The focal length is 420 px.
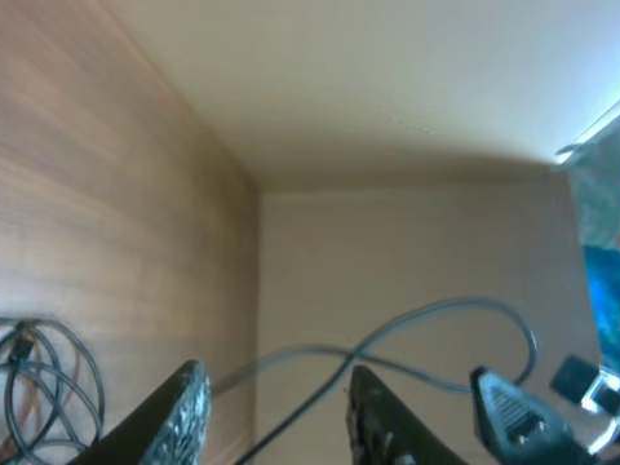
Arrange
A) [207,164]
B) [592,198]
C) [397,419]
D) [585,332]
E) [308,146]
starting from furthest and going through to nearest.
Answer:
[592,198] → [585,332] → [308,146] → [207,164] → [397,419]

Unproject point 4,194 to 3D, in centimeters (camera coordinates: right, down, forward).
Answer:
(-25.8, -3.2, 33.4)

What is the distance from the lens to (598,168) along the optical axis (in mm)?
2195

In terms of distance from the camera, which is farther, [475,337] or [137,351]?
[475,337]

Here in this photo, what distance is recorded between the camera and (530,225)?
1006mm

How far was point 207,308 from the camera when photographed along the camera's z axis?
754 mm

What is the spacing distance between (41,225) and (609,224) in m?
2.46

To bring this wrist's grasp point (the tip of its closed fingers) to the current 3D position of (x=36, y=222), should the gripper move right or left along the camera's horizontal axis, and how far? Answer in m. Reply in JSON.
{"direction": "left", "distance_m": 0.244}

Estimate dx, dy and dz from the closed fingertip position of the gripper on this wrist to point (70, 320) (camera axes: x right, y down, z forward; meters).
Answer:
(-0.235, 0.056, 0.312)

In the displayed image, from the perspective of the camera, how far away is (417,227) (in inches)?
41.85

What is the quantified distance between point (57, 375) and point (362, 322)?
0.76 metres

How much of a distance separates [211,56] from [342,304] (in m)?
0.68

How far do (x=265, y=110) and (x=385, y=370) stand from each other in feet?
2.15

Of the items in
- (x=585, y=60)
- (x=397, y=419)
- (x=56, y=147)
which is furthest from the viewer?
(x=585, y=60)

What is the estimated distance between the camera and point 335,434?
1.00 m

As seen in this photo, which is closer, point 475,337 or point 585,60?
point 585,60

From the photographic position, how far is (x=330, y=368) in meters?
1.03

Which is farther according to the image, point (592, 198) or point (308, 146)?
point (592, 198)

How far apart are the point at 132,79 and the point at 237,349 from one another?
59.7cm

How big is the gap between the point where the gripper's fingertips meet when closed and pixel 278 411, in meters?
1.03

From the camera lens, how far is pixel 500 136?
84.1cm

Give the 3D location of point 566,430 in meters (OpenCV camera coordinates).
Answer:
(0.221, 0.172, 0.373)

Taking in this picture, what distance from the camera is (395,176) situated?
1033 millimetres

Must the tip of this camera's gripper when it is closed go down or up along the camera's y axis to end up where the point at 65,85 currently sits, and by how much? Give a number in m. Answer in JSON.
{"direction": "up", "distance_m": 0.184}

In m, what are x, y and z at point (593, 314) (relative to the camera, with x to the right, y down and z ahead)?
(0.612, 0.178, 0.940)

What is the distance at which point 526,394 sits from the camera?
0.38 meters

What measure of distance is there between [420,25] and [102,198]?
17.42 inches
